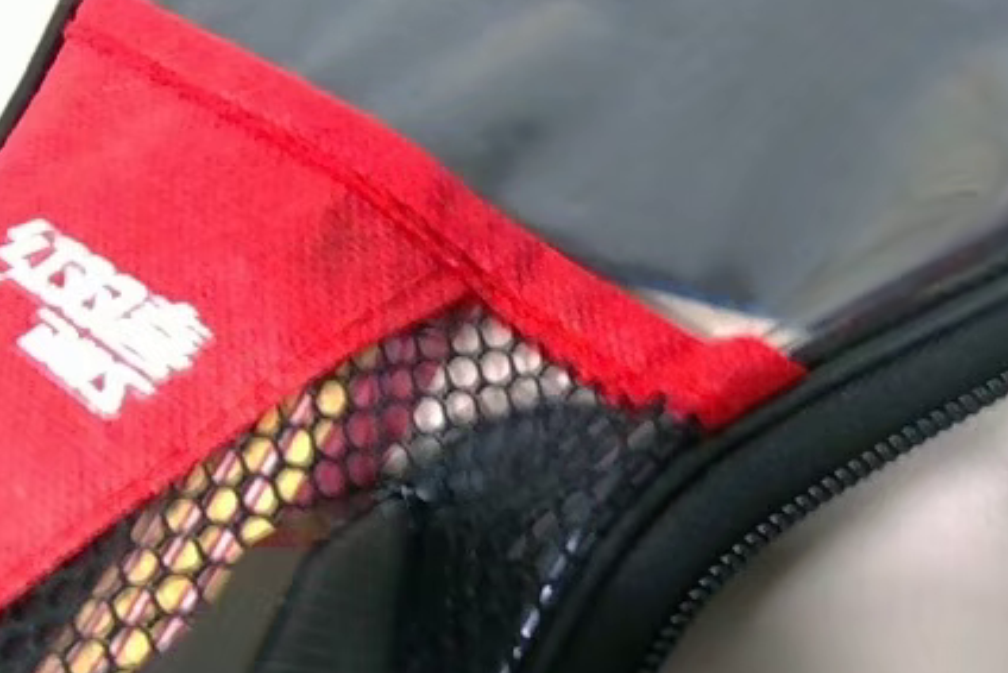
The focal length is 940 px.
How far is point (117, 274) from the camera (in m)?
0.11
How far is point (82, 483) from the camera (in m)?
0.10
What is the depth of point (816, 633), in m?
0.10
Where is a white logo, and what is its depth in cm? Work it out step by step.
Pixel: (103, 336)
Edges: (35, 361), (113, 267)
Apparent size = sqrt((113 - 35)^2 + (361 - 267)^2) = 122 px
Real size: about 1.4 cm
Distance = focal length * real size / apparent size = 940 * 1.4 / 122 = 10.8 cm
